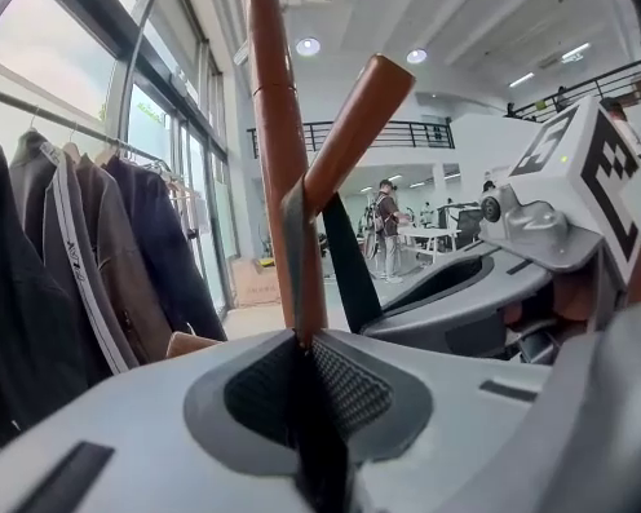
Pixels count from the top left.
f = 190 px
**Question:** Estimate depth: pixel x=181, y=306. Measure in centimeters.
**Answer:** approx. 50.4 centimeters

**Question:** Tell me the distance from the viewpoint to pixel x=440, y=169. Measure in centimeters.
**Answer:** approx. 497.7 centimeters

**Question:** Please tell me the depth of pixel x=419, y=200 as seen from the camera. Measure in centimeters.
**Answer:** approx. 538.3 centimeters

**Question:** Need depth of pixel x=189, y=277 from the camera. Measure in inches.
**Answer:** approx. 20.6 inches

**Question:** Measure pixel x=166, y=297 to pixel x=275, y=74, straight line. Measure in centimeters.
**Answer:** approx. 60.8 centimeters

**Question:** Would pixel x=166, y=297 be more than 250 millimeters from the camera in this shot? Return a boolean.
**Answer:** true

